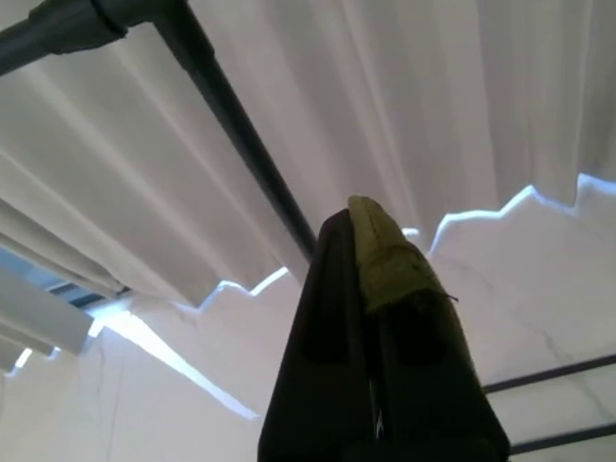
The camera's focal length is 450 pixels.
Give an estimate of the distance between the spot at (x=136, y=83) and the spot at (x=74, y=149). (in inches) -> approx. 10.5 in
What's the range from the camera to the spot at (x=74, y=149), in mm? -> approx. 1071 mm
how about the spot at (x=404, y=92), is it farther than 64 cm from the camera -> yes
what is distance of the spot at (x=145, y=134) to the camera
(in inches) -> approx. 40.7 in
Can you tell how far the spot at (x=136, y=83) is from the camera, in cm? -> approx. 93.2 cm
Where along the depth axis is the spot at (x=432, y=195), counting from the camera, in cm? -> approx. 127.9 cm
